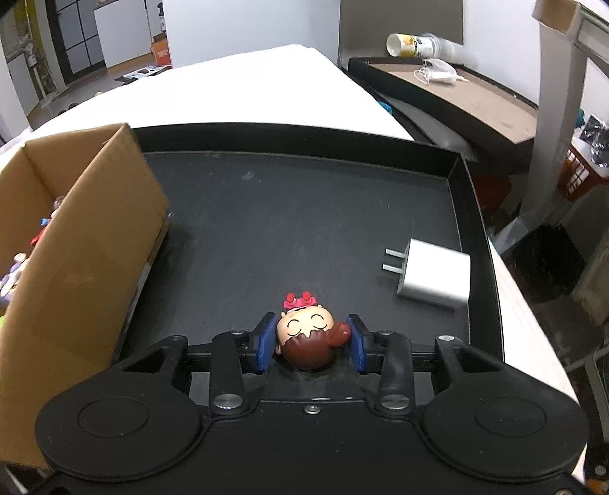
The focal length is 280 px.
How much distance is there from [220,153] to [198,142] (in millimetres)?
27

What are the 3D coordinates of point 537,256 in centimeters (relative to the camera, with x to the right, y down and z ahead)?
(45.3, 1.0, 43.9)

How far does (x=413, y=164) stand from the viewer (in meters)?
0.243

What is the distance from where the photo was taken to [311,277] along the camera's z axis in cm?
19.0

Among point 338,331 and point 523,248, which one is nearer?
point 338,331

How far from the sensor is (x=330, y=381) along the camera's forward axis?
6.05 inches

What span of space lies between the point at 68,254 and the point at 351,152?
230 millimetres

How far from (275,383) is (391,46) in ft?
2.359

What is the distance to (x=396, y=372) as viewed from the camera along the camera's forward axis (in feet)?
0.228

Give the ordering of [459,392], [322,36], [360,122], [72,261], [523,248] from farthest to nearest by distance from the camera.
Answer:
[322,36]
[523,248]
[360,122]
[72,261]
[459,392]

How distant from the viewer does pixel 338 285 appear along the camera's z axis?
0.616 feet

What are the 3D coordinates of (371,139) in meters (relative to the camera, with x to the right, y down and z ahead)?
(0.052, -0.099, 0.232)

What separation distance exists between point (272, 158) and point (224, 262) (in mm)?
114

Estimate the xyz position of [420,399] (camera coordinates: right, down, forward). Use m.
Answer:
(0.064, 0.087, 0.142)

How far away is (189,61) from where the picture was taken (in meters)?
1.105

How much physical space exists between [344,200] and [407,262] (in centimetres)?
8.1

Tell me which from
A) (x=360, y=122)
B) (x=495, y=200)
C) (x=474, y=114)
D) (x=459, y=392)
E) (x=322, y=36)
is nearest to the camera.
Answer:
(x=459, y=392)

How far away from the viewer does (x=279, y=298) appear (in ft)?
0.596

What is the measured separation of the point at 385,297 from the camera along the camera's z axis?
7.21 inches

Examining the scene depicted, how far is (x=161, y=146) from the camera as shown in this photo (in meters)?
0.260

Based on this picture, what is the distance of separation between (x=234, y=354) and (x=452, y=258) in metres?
0.154

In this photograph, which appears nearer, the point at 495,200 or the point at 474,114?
the point at 474,114

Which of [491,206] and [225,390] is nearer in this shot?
[225,390]
